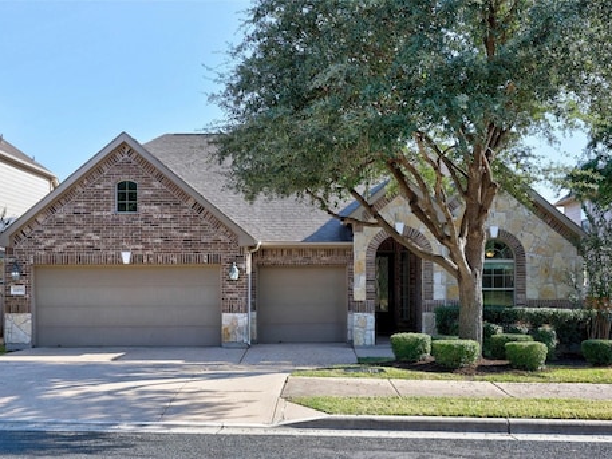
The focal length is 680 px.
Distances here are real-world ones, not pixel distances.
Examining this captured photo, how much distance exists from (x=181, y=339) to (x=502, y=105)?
10139mm

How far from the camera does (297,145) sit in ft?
34.8

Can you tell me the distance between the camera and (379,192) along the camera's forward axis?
16981 mm

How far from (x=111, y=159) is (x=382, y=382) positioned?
9103 millimetres

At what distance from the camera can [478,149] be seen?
12.3 m

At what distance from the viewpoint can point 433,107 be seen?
32.0ft

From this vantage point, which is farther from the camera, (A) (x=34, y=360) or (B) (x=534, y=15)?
(A) (x=34, y=360)

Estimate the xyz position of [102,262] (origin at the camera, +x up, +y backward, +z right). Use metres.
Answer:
(-0.82, -16.63, -4.97)

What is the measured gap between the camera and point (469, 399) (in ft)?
31.3

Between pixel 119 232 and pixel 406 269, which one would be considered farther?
pixel 406 269

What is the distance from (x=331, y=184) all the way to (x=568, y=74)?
16.5 feet

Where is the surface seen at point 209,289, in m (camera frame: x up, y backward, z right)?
(-1.50, -16.92, -2.40)

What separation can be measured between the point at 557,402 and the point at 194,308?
9.75m

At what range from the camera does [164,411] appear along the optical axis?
912 centimetres

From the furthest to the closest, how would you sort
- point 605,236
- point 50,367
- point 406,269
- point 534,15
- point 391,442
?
point 406,269, point 605,236, point 50,367, point 534,15, point 391,442

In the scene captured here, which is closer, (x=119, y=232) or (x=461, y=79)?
(x=461, y=79)

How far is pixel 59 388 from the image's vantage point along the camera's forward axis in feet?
34.2

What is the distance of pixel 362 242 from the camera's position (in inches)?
677

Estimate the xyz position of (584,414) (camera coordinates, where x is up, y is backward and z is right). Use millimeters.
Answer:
(-2396, -8758, 3612)

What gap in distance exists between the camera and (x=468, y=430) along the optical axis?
8416 mm

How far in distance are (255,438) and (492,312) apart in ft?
31.6

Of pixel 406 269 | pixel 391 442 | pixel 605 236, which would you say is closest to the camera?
pixel 391 442

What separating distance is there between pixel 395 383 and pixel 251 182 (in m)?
4.61
